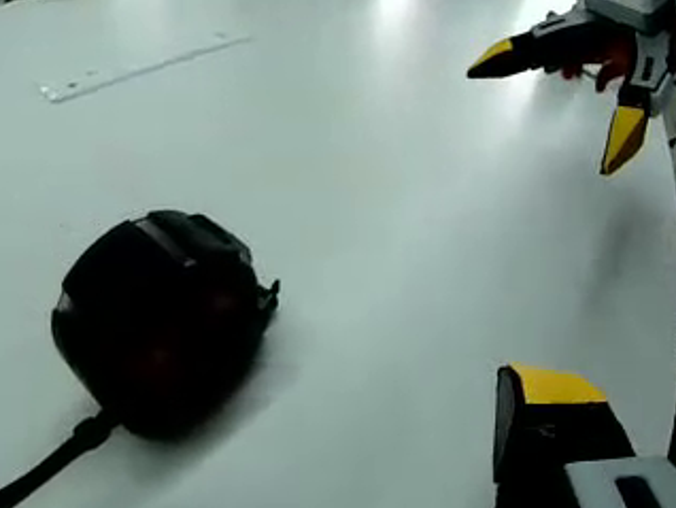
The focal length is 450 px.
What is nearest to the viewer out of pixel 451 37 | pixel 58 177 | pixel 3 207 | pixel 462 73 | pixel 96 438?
pixel 96 438

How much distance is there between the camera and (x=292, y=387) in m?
0.22

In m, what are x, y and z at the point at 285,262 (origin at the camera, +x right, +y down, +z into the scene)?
(-0.032, 0.005, 0.276)

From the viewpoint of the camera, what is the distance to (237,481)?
0.589ft

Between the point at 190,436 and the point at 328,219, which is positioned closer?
the point at 190,436

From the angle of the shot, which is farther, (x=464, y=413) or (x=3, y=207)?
(x=3, y=207)

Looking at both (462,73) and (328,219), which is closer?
(328,219)

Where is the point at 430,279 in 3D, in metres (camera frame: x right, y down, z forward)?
(0.059, 0.017, 0.282)

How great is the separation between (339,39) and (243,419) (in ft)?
1.85

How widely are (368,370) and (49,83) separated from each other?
1.509 feet

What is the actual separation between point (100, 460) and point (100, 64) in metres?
0.48

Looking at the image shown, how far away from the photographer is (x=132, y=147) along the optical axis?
340mm

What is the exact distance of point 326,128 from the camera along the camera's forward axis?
0.40 meters

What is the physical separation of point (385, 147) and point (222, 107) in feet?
0.54

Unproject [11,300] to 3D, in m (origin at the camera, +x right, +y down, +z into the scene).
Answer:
(-0.188, 0.037, 0.214)

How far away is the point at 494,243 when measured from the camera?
0.31 metres

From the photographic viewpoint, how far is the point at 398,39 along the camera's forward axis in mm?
646

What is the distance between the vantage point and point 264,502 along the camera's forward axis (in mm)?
175

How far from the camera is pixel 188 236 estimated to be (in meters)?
0.16

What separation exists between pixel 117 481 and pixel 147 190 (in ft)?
0.69

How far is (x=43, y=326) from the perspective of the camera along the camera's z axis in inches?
8.25

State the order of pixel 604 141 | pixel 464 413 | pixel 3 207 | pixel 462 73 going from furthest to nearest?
pixel 462 73, pixel 604 141, pixel 3 207, pixel 464 413

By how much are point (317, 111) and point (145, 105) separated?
0.17 m
